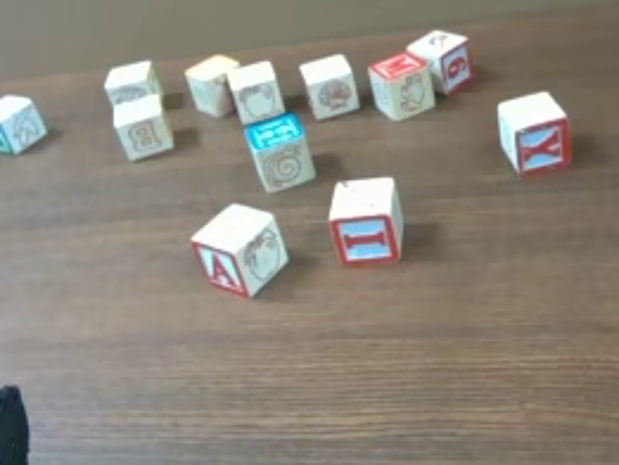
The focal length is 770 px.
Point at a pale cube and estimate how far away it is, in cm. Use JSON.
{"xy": [328, 72], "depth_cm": 49.8}
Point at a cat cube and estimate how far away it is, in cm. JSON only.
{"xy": [13, 126], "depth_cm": 53.4}
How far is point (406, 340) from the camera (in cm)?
32.7
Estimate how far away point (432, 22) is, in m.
0.604
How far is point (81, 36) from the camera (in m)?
0.641
